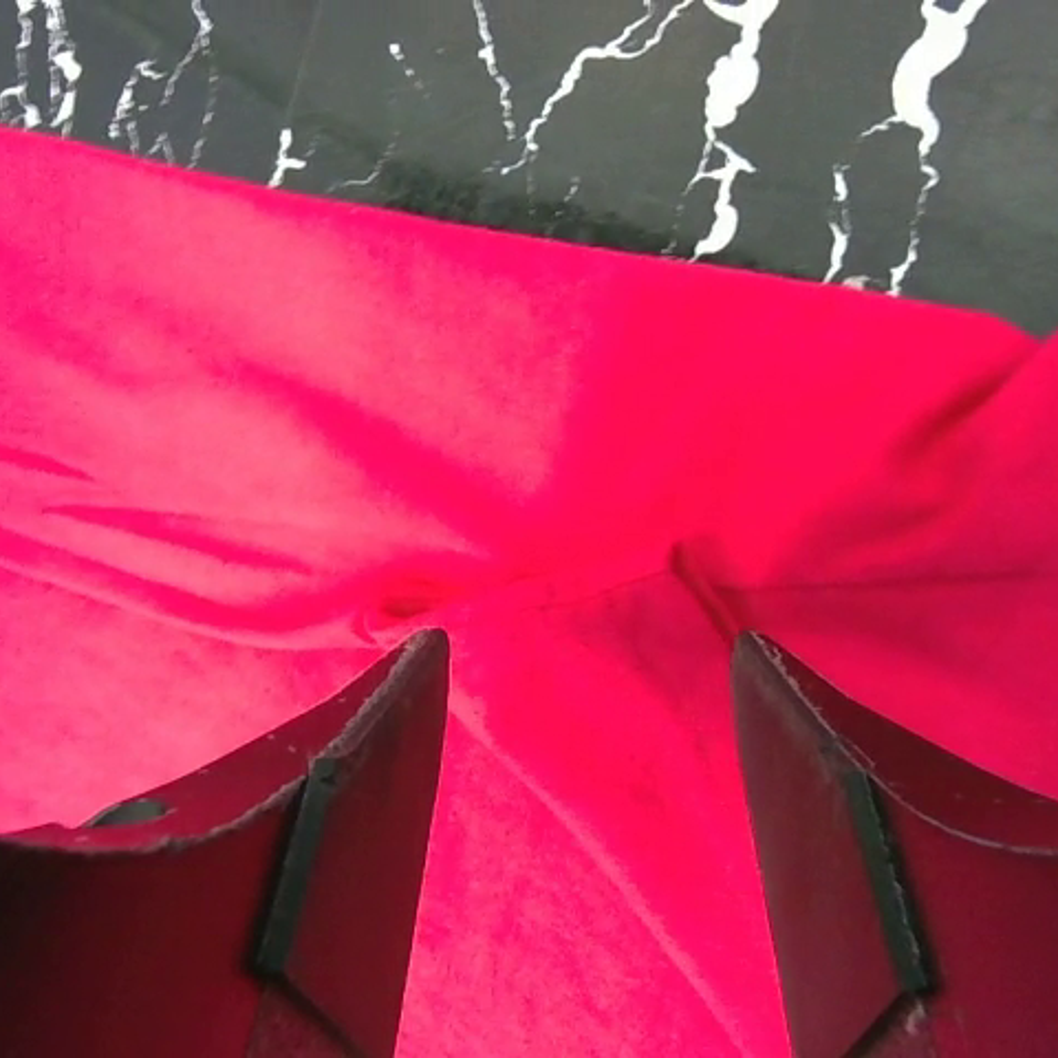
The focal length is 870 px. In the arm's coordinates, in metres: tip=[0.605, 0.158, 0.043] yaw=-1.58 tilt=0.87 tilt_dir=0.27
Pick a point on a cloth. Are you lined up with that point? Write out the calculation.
Cloth: pixel (223, 435)
Where the gripper would land if lowered vertically: (621, 633)
Offset right in the picture ~ -0.093 m
Offset up in the picture ~ 0.042 m
Picture right, in the arm's axes = (cos(yaw), sin(yaw)) = (cos(-1.58), sin(-1.58)) = (-0.009, -1.000)
Picture up, in the arm's axes = (-sin(yaw), cos(yaw)) = (1.000, -0.009)
Move = offset right * picture right + offset up * picture up = -0.093 * (-0.009, -1.000) + 0.042 * (1.000, -0.009) = (0.043, 0.093) m
Goal = tip + move = (0.605, 0.158) + (0.043, 0.093) = (0.648, 0.251) m
Length of the move = sqrt(0.043**2 + 0.093**2) = 0.102 m
Lined up (within 0.02 m)? 0.102 >= 0.02, so no
